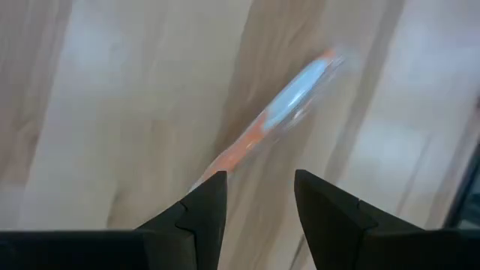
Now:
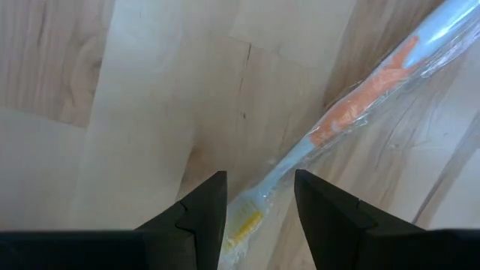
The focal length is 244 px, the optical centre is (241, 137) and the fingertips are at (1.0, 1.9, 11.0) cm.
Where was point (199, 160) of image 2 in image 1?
[122, 203]
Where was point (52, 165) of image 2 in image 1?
out of view
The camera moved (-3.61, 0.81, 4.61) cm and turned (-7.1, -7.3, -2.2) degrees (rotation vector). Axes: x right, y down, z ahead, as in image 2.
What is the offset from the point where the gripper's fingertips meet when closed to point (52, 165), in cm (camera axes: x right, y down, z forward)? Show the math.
Match in image 1: out of view, so can't triangulate
Estimated depth ≈ 10.1 cm
Right of the camera = (x − centre x) × depth ÷ focal length = (52 − 241) × 10.1 ÷ 244 = -7.8 cm
Down from the camera = (y − centre y) × depth ÷ focal length = (165 − 137) × 10.1 ÷ 244 = 1.2 cm
From the fingertips = (right, down, depth) − fingertips = (-7.8, 1.2, 10.1) − (1.0, 1.9, 11.0) = (-8.8, -0.7, -0.9) cm
Between the fingers? no
